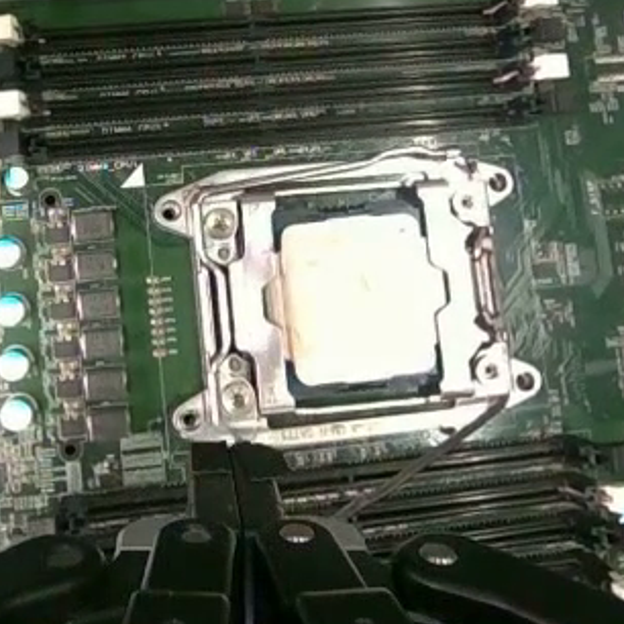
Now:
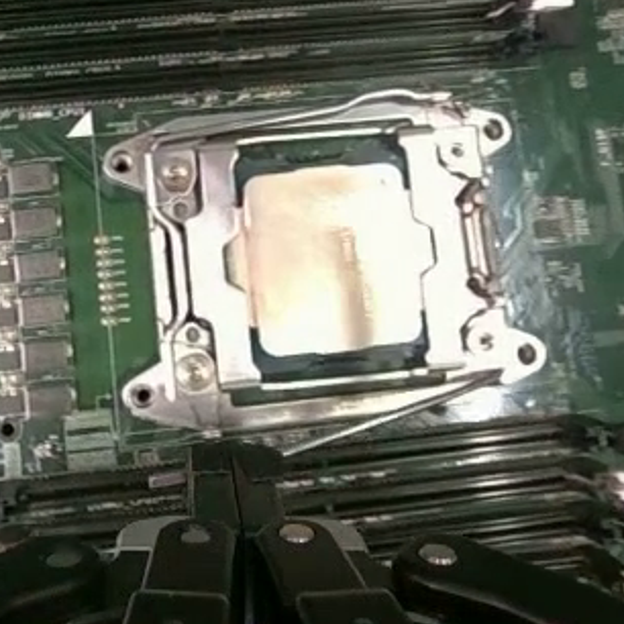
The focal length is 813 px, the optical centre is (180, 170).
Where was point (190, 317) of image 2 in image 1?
[233, 349]
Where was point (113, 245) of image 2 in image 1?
[162, 285]
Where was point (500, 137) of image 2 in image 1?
[504, 189]
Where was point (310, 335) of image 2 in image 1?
[339, 366]
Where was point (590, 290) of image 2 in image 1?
[580, 325]
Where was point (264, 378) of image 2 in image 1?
[297, 404]
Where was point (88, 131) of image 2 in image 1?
[140, 182]
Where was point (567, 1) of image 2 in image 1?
[564, 72]
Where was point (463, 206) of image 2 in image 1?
[473, 252]
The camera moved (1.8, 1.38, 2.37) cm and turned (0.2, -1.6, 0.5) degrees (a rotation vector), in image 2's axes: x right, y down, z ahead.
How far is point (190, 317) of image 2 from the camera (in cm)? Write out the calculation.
In image 1: (233, 349)
Lens distortion: small
Without the rotation = (233, 349) rotated by (-0.2, 1.6, -0.5) degrees = (257, 352)
Parallax in x = 257 - 190 = 67 px
Pixels from centre = 257 - 180 = 77 px
Depth = (focal length * move right - pixels from centre * move ahead) / parallax = (813 * 1.8 - 77 * 2.37) / 67 = (1463.4 - 182.49) / 67 = 1280.91 / 67 = 19.1 cm
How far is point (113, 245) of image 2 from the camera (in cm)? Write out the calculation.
In image 1: (162, 285)
Lens distortion: small
Without the rotation = (162, 285) rotated by (-0.2, 1.6, -0.5) degrees = (186, 288)
Parallax in x = 186 - 113 = 73 px
Pixels from centre = 186 - 180 = 6 px
Depth = (focal length * move right - pixels from centre * move ahead) / parallax = (813 * 1.8 - 6 * 2.37) / 73 = (1463.4 - 14.22) / 73 = 1449.18 / 73 = 19.9 cm
